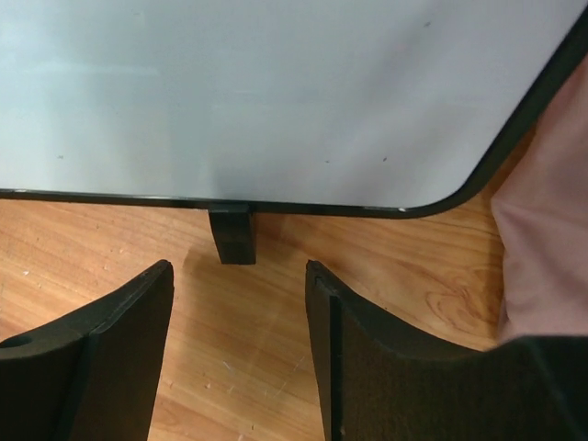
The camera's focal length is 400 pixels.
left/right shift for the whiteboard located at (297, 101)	Right: 0.6 in
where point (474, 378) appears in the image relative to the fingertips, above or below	Below
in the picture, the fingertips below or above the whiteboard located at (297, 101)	Below
